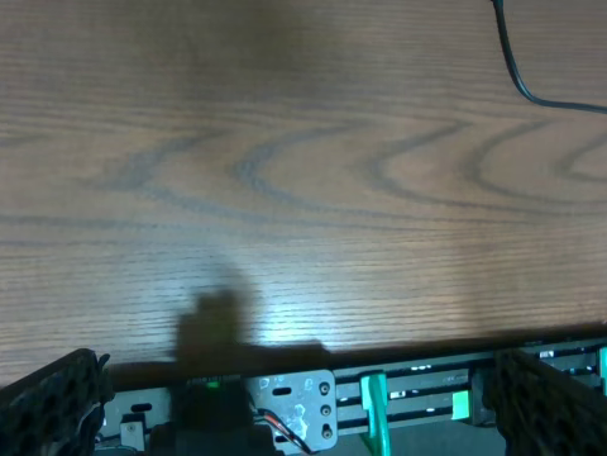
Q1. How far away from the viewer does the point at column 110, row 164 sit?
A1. ~0.327m

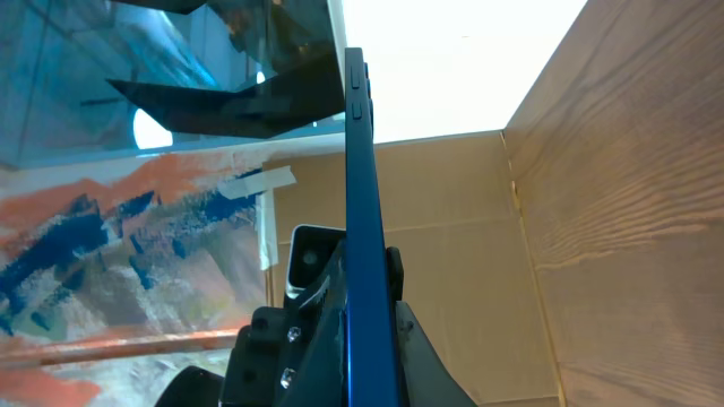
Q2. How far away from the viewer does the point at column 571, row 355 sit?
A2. ~0.687m

